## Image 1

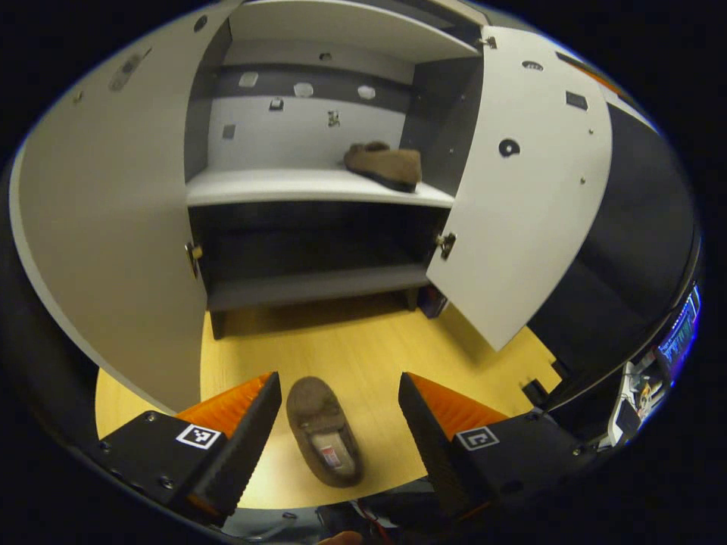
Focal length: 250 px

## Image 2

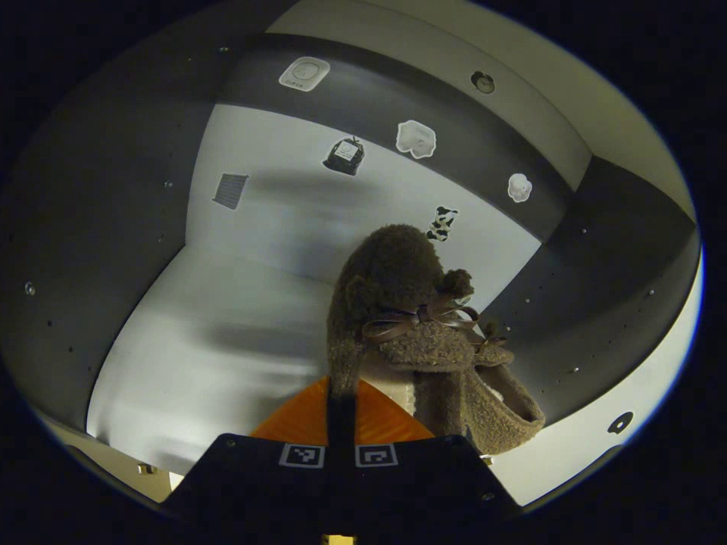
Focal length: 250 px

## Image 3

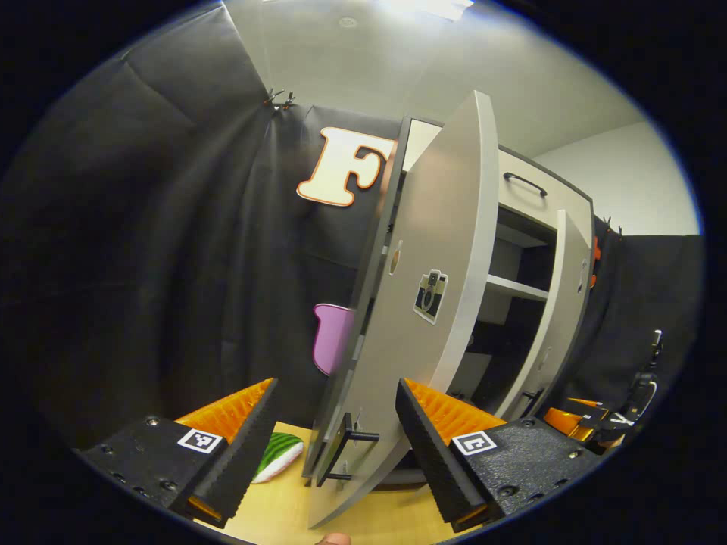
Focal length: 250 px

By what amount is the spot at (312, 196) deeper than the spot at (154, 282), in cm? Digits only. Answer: 37.3
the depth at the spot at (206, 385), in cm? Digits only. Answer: 54.4
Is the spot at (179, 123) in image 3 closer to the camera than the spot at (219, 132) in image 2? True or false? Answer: False.
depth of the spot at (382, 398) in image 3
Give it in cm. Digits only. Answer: 18.2
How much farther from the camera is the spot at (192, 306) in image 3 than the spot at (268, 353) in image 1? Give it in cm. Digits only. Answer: 9.7
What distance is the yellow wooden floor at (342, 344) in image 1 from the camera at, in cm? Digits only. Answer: 46.0
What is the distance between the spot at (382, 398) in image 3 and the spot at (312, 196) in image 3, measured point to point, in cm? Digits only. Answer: 68.4
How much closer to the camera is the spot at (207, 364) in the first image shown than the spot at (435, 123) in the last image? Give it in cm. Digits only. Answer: 5.6
